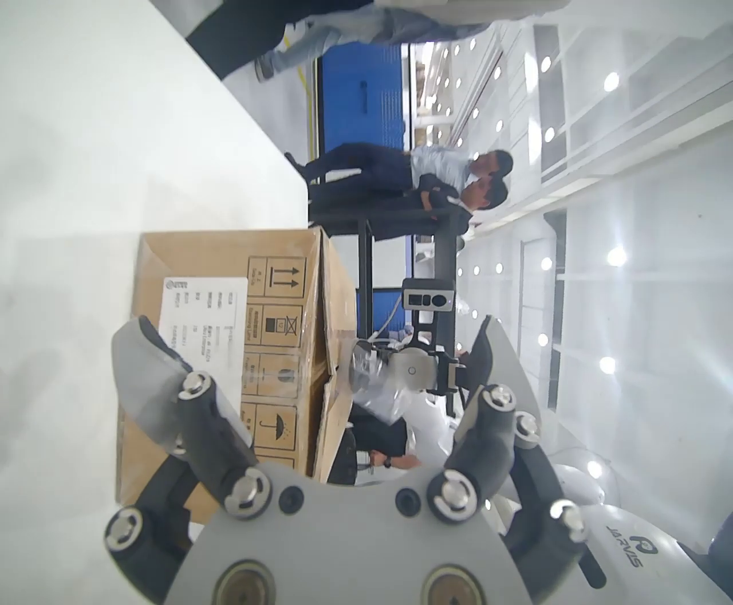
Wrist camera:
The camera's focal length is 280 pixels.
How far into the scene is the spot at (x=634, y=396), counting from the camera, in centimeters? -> 378.7 centimeters
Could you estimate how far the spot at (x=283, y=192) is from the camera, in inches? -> 22.2 inches
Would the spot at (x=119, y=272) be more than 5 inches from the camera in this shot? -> yes
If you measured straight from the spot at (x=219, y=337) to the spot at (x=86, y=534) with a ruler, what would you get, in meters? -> 0.179 meters
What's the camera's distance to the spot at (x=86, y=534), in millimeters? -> 183 millimeters
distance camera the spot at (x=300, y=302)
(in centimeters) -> 21.4 centimeters
